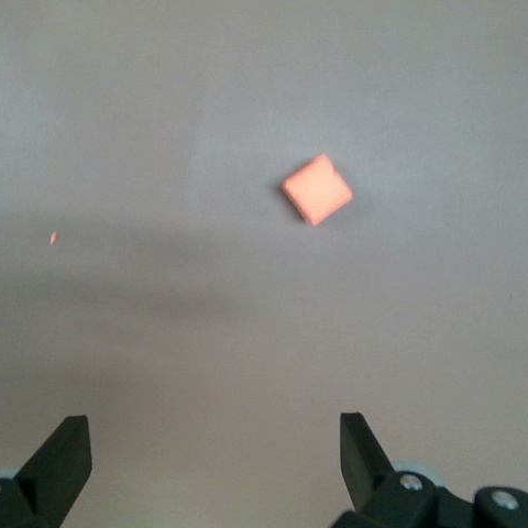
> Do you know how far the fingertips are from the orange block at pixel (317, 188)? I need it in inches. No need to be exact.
16
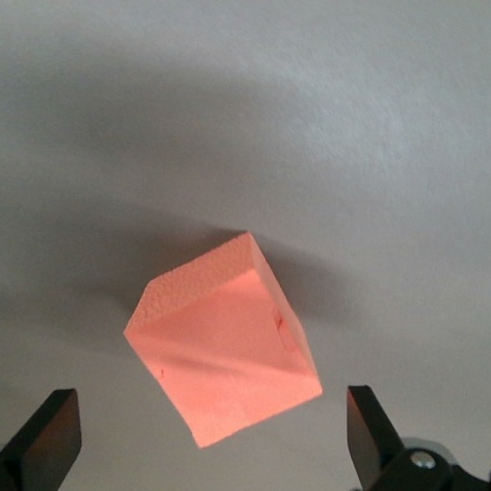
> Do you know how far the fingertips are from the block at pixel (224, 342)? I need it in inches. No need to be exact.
1
